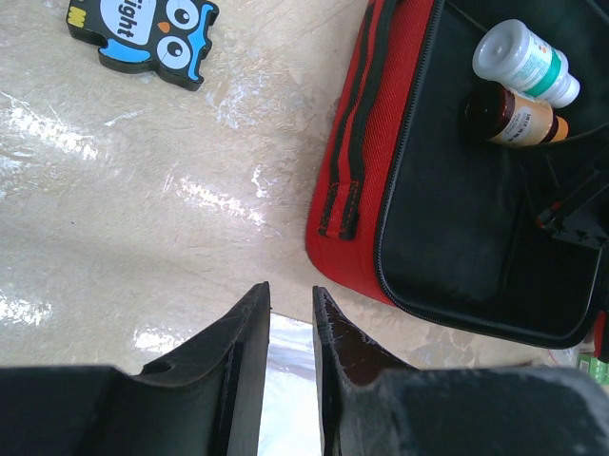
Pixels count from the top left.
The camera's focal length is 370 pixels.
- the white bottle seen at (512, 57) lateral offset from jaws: right 16.6 cm
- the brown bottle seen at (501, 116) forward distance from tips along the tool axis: 17.0 cm
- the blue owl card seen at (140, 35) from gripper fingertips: 16.0 cm
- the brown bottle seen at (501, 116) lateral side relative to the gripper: right
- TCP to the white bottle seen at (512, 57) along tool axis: 20.8 cm
